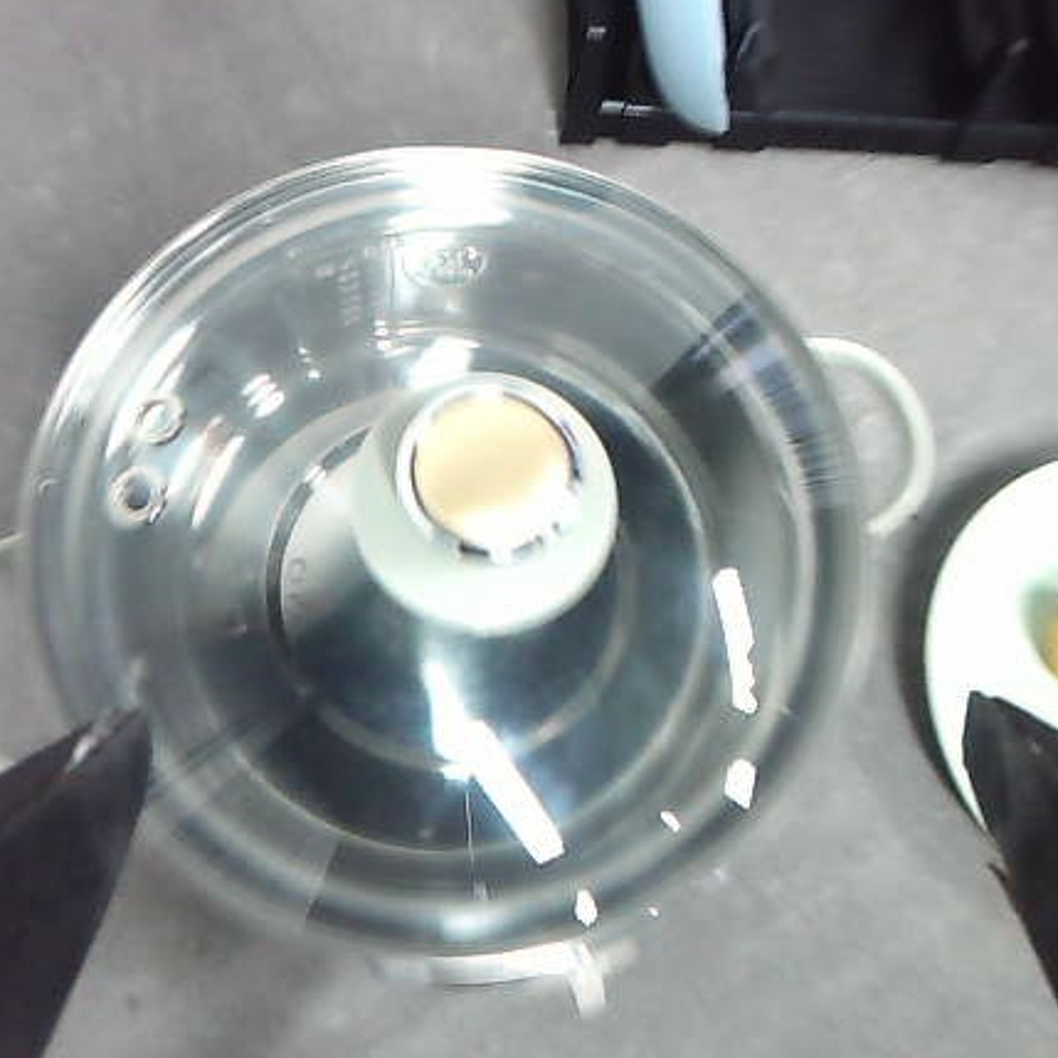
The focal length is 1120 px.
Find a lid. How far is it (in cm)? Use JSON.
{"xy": [440, 496], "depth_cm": 27.3}
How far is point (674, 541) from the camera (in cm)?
44.1
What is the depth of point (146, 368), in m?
0.332
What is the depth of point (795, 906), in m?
0.446
